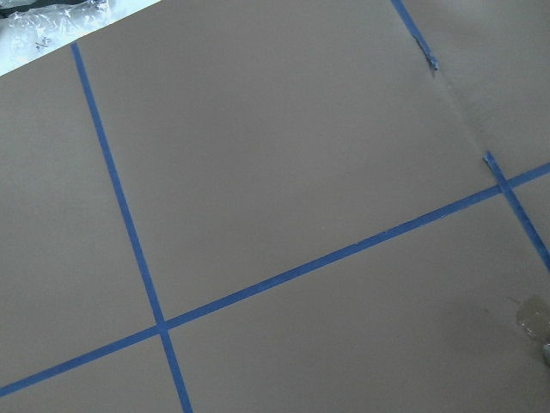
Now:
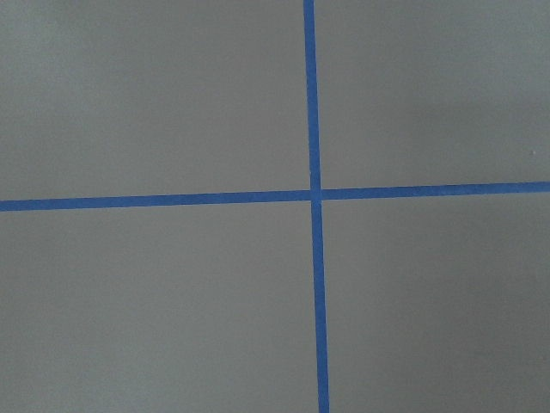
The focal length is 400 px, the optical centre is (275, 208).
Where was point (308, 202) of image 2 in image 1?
[158, 336]
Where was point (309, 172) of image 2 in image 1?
[152, 310]
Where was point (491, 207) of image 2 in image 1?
[305, 286]
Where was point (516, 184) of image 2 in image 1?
[318, 259]
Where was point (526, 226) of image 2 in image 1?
[340, 292]
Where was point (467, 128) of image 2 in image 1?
[264, 229]
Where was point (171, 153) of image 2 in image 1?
[44, 333]
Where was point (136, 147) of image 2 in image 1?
[18, 338]
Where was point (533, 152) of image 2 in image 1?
[323, 228]
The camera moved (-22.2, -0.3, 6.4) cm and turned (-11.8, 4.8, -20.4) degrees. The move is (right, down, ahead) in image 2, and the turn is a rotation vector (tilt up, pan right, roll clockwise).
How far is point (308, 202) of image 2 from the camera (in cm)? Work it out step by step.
In image 1: (158, 336)
Lens distortion: small
With the camera's turn undone = (158, 336) rotated by (11.8, -4.8, 20.4) degrees = (102, 200)
Parallax in x = 102 − 308 = -206 px
Pixels from centre = 102 − 275 = -173 px
Depth = (focal length × move right − pixels from centre × move ahead) / parallax = (400 × (-22.2) − (-173) × 6.4) / (-206) = (-8880 − (-1107.2)) / (-206) = -7772.8 / (-206) = 37.7 cm
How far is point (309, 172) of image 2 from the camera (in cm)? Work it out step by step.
In image 1: (152, 310)
Lens distortion: small
With the camera's turn undone = (152, 310) rotated by (11.8, -4.8, 20.4) degrees = (104, 174)
Parallax in x = 104 − 309 = -205 px
Pixels from centre = 104 − 275 = -171 px
Depth = (focal length × move right − pixels from centre × move ahead) / parallax = (400 × (-22.2) − (-171) × 6.4) / (-205) = (-8880 − (-1094.4)) / (-205) = -7785.6 / (-205) = 38.0 cm
